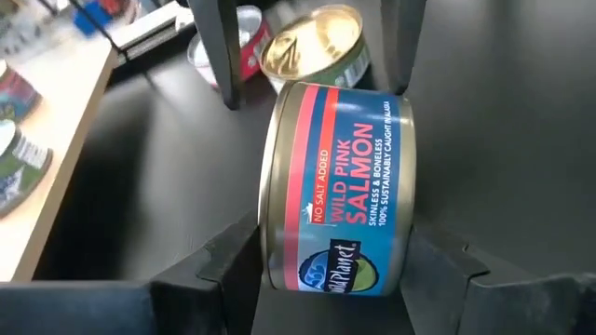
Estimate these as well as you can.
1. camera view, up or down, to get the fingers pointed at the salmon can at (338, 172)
up
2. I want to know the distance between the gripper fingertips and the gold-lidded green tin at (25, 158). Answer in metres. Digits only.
0.269
